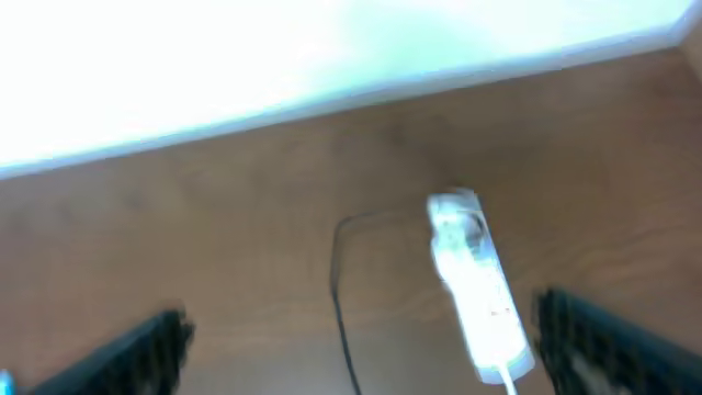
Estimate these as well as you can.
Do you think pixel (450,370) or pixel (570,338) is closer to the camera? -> Pixel (570,338).
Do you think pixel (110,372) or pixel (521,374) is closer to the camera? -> Pixel (110,372).
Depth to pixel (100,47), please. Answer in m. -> Roughly 0.420 m.
